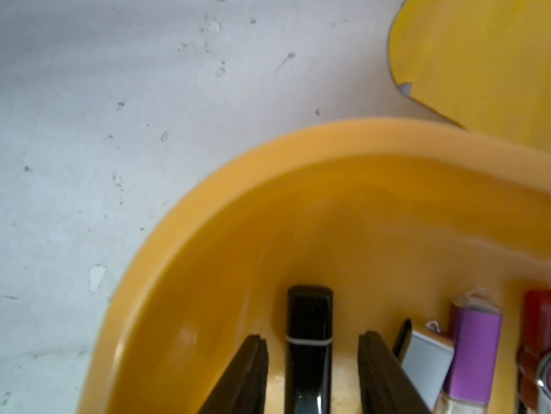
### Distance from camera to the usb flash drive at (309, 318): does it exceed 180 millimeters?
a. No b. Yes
a. No

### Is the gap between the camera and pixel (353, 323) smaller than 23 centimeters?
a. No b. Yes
b. Yes

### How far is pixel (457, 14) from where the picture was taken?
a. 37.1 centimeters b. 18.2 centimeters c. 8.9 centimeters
c. 8.9 centimeters

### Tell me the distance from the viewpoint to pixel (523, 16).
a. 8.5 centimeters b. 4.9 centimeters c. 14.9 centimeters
a. 8.5 centimeters

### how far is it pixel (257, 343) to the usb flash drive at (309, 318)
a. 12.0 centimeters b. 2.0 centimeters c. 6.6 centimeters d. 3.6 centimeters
b. 2.0 centimeters

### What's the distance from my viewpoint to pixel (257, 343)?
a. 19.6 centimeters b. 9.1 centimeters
b. 9.1 centimeters

